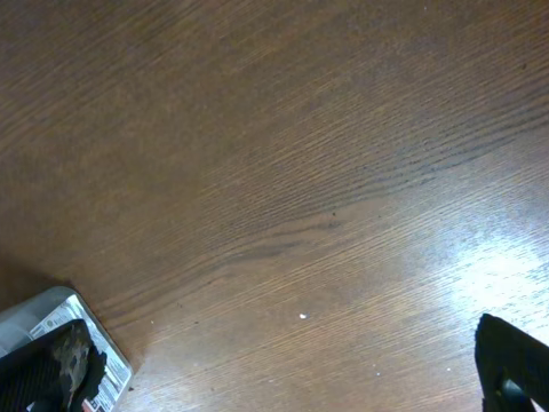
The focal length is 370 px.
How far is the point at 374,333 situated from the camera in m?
0.311

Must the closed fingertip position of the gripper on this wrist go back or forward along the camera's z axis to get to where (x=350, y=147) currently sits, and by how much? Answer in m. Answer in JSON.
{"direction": "forward", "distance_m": 0.174}

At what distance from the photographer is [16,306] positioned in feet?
1.081

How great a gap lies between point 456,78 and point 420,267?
0.141m

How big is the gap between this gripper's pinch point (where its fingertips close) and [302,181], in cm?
19.3

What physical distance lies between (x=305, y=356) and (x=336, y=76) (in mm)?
230

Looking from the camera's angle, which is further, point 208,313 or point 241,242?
point 208,313

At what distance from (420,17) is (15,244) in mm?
361

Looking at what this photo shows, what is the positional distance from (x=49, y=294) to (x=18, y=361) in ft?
0.912

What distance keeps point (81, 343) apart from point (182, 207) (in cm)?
21.4

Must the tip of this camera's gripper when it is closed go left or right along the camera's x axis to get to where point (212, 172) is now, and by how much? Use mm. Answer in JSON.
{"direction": "left", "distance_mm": 46}

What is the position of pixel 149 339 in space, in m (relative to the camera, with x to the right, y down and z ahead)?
(-0.112, 0.119, 0.329)

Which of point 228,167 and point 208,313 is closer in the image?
point 228,167

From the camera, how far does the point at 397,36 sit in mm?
246

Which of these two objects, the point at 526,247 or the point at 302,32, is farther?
the point at 526,247

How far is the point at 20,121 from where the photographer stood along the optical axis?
0.925 feet

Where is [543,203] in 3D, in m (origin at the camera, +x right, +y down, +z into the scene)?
(0.196, -0.002, 0.270)

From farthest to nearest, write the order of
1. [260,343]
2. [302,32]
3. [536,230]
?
1. [260,343]
2. [536,230]
3. [302,32]

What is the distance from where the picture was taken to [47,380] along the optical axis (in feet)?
0.233

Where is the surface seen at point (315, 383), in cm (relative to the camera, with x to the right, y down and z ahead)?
(3.6, 15.8, 32.9)

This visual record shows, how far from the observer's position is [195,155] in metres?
0.279

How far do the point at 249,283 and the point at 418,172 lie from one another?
0.157m

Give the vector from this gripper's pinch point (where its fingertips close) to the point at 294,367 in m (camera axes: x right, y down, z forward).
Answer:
(0.019, 0.108, 0.232)

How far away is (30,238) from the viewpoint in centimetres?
31.0

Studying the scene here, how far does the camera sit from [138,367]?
339 millimetres

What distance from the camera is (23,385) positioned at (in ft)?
0.214

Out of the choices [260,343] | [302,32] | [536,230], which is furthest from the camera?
[260,343]
